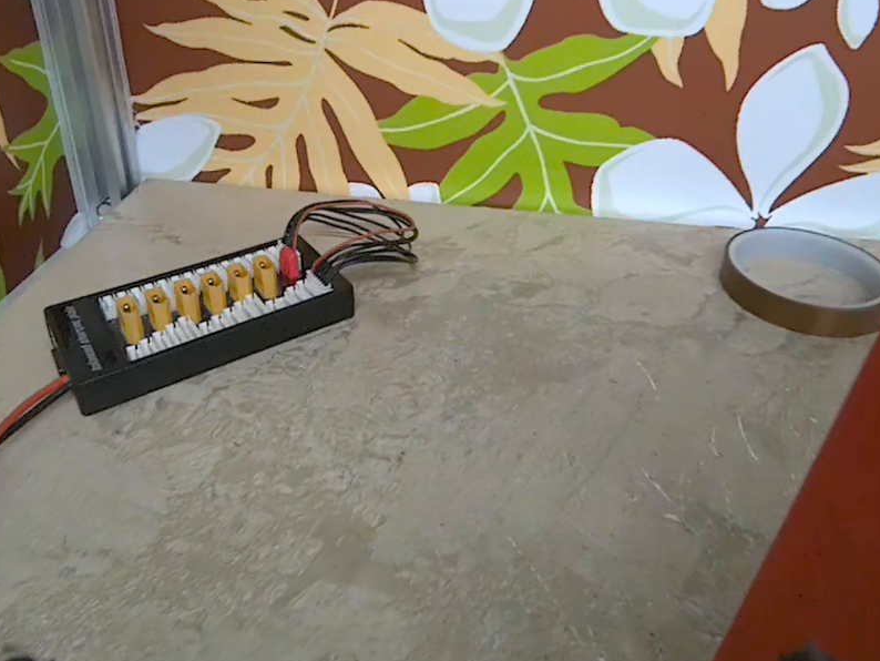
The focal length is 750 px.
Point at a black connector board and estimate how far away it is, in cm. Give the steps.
Pixel: (116, 367)
Edges: (57, 365), (284, 280)
Apparent span = sqrt((284 - 57)^2 + (365 - 280)^2) = 242 px
Actual span: about 11.1 cm
Distance from the camera = focal length * actual span / apparent span = 750 * 11.1 / 242 = 34.4 cm
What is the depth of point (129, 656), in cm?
23.5
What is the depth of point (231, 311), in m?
0.370
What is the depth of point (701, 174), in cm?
51.2
